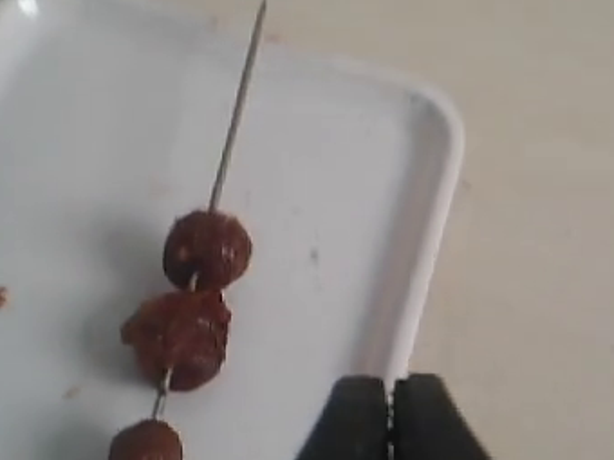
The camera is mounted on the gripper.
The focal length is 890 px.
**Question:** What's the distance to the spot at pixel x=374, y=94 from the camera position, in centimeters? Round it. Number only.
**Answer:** 36

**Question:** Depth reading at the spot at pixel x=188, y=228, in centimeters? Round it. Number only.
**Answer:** 30

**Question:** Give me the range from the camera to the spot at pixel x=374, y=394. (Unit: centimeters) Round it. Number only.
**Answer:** 11

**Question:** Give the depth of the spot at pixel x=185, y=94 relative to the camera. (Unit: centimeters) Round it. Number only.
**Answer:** 36

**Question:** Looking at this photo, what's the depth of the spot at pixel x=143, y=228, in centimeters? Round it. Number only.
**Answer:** 33

